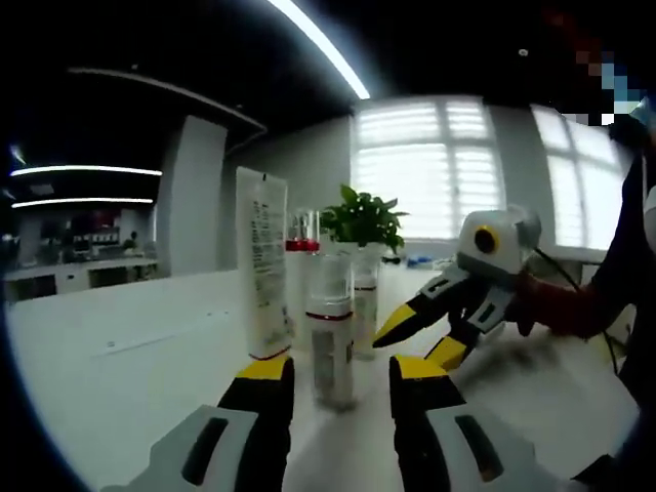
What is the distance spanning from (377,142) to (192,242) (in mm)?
2493

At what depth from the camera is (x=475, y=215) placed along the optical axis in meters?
0.17

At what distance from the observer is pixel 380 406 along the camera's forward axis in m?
0.14

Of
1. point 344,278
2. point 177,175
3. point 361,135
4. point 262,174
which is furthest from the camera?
point 361,135

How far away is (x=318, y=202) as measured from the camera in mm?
2645

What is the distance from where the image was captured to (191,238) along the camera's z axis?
6.916 ft

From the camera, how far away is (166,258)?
74.67 inches

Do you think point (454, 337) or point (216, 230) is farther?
point (216, 230)

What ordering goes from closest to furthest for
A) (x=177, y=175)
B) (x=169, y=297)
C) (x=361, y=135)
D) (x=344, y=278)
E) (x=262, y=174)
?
(x=344, y=278) < (x=262, y=174) < (x=169, y=297) < (x=177, y=175) < (x=361, y=135)

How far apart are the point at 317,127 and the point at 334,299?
10.178 ft

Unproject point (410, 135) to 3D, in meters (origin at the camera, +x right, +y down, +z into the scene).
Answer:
(0.838, -1.417, 2.124)

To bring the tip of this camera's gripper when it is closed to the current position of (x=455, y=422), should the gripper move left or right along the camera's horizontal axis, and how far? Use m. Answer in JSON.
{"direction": "right", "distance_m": 0.040}

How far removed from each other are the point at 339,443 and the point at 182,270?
2.61 meters

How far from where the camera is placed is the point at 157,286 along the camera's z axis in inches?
20.45

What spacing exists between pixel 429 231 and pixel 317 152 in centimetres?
174.3

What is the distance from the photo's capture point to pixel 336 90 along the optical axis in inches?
84.75

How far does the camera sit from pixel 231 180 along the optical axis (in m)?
3.37

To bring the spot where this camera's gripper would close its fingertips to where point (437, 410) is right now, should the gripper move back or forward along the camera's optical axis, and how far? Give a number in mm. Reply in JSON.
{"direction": "back", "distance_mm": 69}

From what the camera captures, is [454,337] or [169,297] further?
[169,297]

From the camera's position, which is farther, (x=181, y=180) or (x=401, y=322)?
(x=181, y=180)

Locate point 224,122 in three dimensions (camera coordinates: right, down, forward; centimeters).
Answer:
(-158.4, -190.0, 229.2)

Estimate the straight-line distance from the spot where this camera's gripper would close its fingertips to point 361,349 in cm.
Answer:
11.0

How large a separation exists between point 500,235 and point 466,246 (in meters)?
0.04

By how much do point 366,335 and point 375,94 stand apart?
3052 mm

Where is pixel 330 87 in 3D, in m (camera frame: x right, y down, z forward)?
(-0.094, -2.123, 2.085)

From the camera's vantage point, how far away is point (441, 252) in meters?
2.05

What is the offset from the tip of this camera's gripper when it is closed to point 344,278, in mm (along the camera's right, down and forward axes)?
(7, -37, 16)
